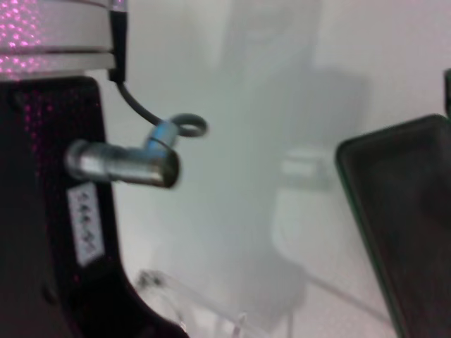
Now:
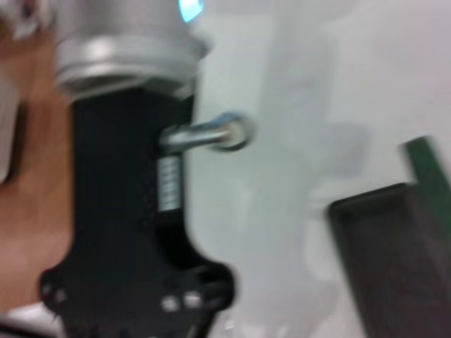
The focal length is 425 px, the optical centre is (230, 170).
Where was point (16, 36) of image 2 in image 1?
out of view
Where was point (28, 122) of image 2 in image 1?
out of view
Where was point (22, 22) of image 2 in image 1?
out of view
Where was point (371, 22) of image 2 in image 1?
out of view
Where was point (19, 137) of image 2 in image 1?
out of view
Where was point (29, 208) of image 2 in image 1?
out of view
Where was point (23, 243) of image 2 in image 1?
out of view
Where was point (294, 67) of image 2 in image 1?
out of view
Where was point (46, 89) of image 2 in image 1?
out of view
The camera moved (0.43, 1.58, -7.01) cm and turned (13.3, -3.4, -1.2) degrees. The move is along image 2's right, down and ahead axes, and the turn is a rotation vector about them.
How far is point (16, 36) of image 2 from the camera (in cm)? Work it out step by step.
In image 1: out of view, so can't triangulate
Estimated depth ~ 173.5 cm
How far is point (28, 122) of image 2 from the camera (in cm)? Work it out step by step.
In image 1: out of view, so can't triangulate
Estimated depth ~ 158.8 cm
